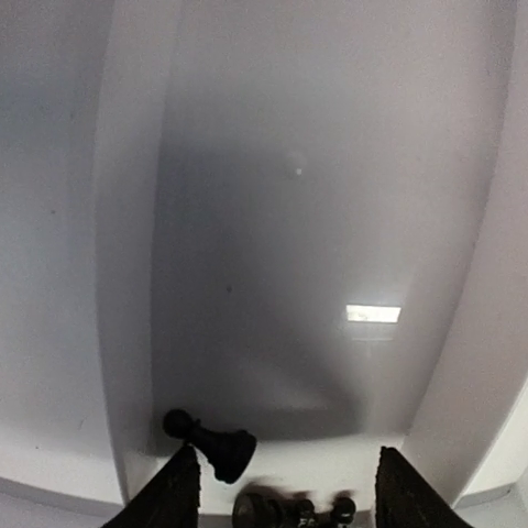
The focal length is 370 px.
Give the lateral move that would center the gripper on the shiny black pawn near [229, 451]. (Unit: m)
0.017 m left, roughly.

